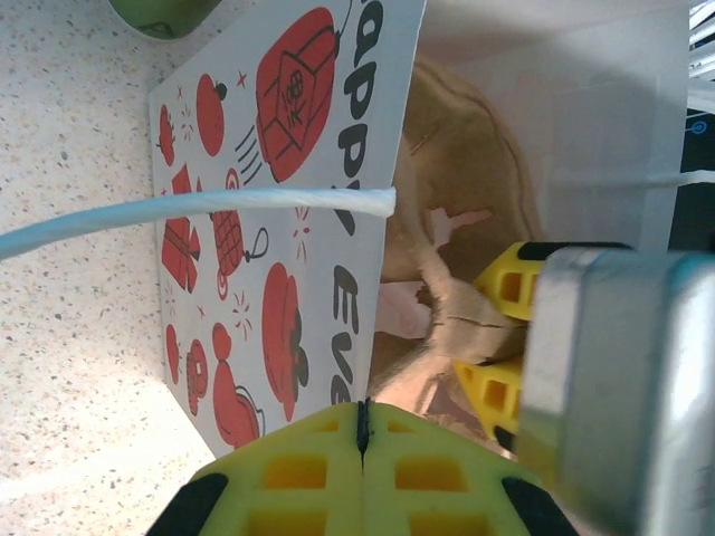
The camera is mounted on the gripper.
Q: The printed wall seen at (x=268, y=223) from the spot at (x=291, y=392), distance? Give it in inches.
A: 2.4in.
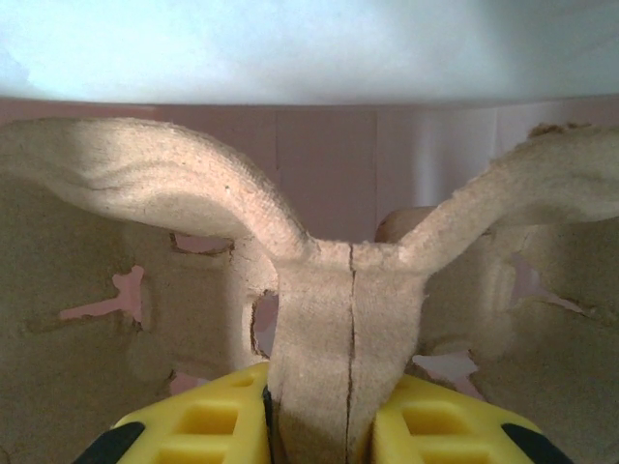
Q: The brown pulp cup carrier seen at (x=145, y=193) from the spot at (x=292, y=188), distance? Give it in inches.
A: 6.7in.
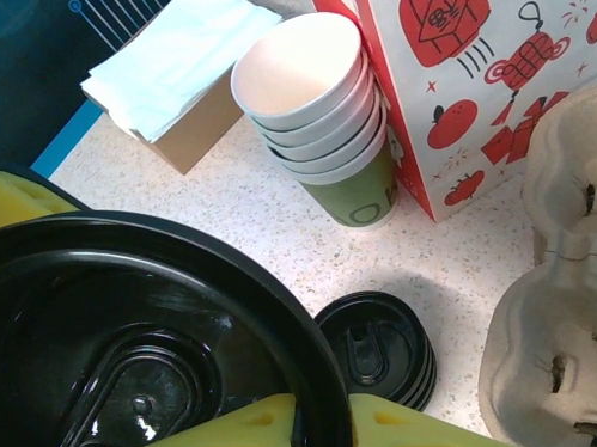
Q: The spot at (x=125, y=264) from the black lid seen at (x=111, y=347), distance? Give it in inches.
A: 1.5in.
